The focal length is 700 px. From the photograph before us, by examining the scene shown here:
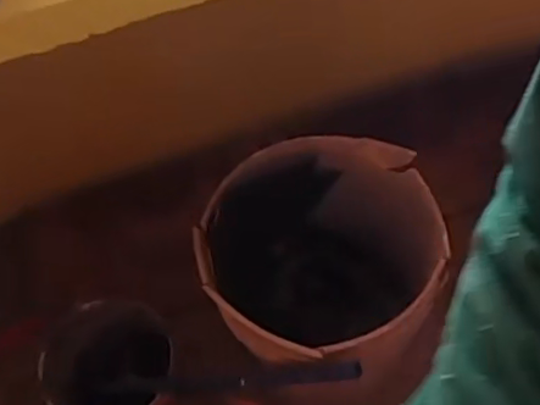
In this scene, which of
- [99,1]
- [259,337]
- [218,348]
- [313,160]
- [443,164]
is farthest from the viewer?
[443,164]

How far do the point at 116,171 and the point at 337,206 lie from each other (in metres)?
0.556

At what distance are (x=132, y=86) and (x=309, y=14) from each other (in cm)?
35.3

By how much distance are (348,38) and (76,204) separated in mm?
611

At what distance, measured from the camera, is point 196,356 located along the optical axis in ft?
3.447

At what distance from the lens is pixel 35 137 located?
1.330 m

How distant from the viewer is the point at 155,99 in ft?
4.391

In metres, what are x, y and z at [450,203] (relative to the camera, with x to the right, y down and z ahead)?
(0.332, 0.001, 1.272)

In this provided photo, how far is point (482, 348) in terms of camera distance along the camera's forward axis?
272 millimetres

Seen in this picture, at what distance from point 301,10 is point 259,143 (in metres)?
0.250

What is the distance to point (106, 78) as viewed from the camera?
1.286 metres

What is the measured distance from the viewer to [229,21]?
4.076 ft

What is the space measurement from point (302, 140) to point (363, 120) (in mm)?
409

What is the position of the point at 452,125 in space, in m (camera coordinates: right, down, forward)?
(0.331, -0.140, 1.254)

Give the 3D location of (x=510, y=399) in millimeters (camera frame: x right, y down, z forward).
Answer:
(90, 74, 260)

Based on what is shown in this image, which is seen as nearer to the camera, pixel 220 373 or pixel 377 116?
pixel 220 373

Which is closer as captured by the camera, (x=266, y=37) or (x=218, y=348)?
(x=218, y=348)

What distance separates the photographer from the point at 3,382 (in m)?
1.159

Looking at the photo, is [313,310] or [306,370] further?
[313,310]

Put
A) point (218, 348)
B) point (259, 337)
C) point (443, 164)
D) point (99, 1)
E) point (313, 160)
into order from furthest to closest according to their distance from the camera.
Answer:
1. point (443, 164)
2. point (218, 348)
3. point (313, 160)
4. point (259, 337)
5. point (99, 1)

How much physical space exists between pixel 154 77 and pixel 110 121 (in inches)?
4.94

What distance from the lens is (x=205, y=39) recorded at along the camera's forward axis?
49.87 inches

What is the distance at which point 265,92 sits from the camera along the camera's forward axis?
138.0 cm
